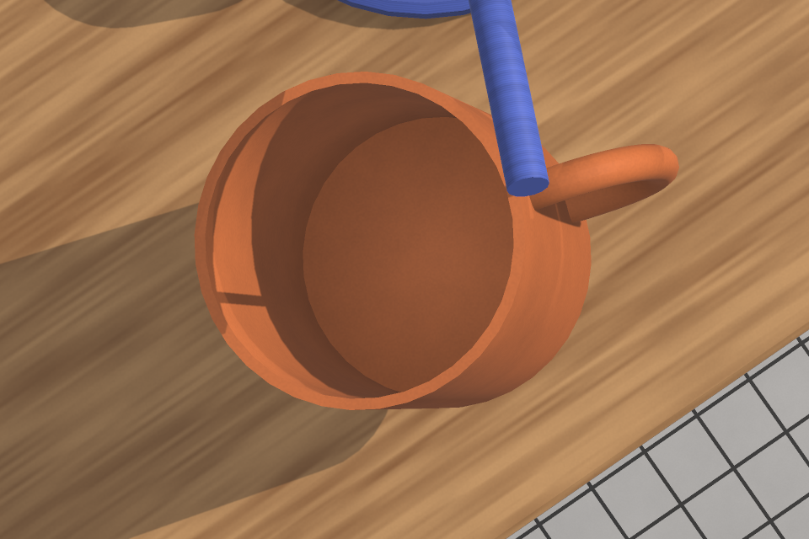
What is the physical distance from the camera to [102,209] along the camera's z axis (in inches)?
40.92

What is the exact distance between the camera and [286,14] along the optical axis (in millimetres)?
1044

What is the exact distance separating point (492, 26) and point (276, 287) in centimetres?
16.6

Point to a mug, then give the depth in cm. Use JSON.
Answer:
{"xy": [398, 245], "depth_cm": 98.1}

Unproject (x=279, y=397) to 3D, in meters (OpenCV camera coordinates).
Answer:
(-0.039, 0.040, 1.033)

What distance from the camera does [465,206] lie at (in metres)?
0.977

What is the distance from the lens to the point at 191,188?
1040 mm

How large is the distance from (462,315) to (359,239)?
0.126 ft

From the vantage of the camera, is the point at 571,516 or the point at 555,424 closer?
the point at 555,424

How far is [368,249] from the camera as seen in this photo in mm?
983

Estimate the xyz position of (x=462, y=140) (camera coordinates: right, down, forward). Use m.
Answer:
(0.017, -0.038, 0.978)

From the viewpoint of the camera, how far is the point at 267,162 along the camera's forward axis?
0.916 meters

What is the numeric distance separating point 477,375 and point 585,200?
3.11 inches

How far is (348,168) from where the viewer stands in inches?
38.78

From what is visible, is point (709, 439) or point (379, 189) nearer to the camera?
point (379, 189)

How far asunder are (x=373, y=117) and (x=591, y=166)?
0.325 feet

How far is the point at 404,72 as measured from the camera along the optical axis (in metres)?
1.042

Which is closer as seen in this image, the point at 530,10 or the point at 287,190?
the point at 287,190
